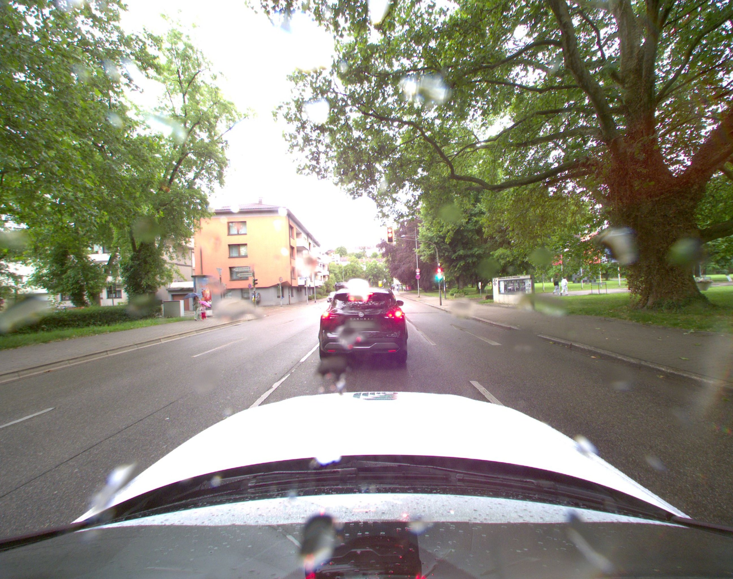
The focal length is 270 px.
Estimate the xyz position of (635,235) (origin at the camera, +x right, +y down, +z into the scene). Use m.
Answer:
(9.08, -1.78, 9.46)

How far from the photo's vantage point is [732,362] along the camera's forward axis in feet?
15.0

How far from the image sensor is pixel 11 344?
28.8ft

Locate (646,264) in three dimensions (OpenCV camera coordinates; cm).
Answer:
(926, -79, 925)

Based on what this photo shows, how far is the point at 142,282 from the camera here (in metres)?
16.9

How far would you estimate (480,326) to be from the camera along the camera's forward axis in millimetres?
10878

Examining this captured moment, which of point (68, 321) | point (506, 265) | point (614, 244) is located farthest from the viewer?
point (506, 265)

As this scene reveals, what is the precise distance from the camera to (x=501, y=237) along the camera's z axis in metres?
28.2

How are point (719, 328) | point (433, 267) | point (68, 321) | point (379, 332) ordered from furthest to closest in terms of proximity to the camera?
point (433, 267), point (68, 321), point (719, 328), point (379, 332)

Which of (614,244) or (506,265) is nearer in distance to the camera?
(614,244)

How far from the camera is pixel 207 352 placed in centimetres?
774

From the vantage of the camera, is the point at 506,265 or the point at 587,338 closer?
the point at 587,338

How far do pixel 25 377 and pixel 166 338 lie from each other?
171 inches

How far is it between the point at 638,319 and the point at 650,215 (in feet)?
12.5

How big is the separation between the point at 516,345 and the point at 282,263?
30.8 meters

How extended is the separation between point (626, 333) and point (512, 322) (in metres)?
3.65

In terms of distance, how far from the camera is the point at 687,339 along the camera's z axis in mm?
6135

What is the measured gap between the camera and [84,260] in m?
17.9

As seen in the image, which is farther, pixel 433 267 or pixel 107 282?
pixel 433 267

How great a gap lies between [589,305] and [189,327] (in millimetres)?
19320

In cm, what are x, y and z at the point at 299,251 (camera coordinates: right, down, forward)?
(-1160, -575, 4383)

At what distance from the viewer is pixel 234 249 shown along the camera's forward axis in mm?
34332

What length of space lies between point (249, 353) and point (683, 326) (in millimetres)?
11215
